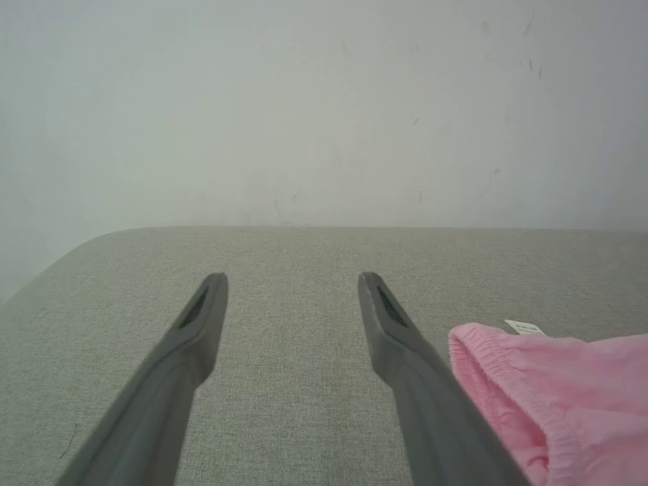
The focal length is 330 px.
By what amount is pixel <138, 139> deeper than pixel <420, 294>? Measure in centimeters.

roughly 25.4 cm

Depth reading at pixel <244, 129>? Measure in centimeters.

roughly 55.3 cm

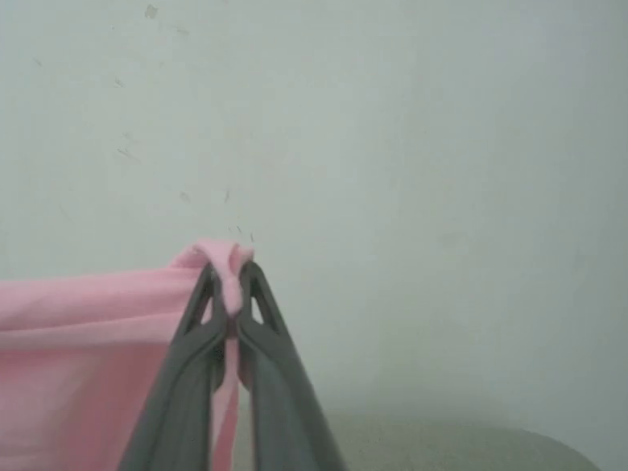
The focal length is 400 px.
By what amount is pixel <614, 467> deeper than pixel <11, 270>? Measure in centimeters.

roughly 9.4 cm

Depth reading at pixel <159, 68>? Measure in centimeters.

roughly 48.8 cm

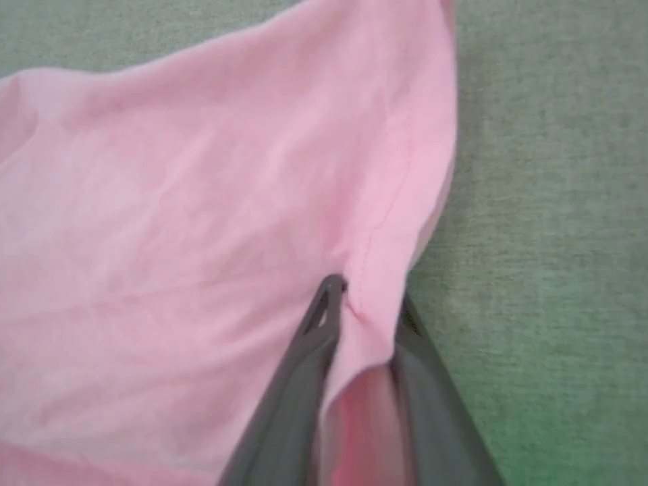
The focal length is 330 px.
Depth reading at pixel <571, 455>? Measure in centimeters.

roughly 7.7 cm

